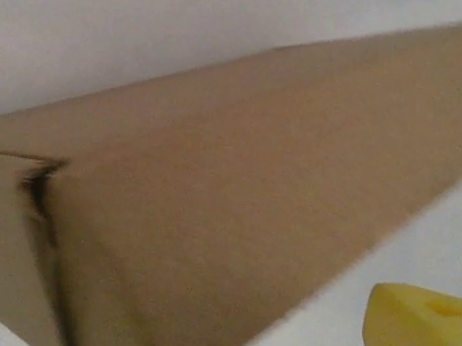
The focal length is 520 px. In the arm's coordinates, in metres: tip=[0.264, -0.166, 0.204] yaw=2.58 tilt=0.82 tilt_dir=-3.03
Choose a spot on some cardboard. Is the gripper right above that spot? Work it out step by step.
Cardboard: at (138, 224)
Where the gripper would land: (149, 303)
Gap right in the picture ≈ 0.004 m
Gap up in the picture ≈ 0.013 m
Picture right, in the arm's axes = (cos(yaw), sin(yaw)) = (cos(2.58), sin(2.58)) = (-0.846, 0.533)
Picture up, in the arm's axes = (-sin(yaw), cos(yaw)) = (-0.533, -0.846)
Move = gap right * picture right + gap up * picture up = 0.004 * (-0.846, 0.533) + 0.013 * (-0.533, -0.846) = (-0.010, -0.009) m
Goal = tip + move = (0.264, -0.166) + (-0.010, -0.009) = (0.254, -0.175) m
Length of the move = sqrt((-0.010)^2 + (-0.009)^2) = 0.013 m
Lined up (within 0.02 m)? 0.013 < 0.02, so yes
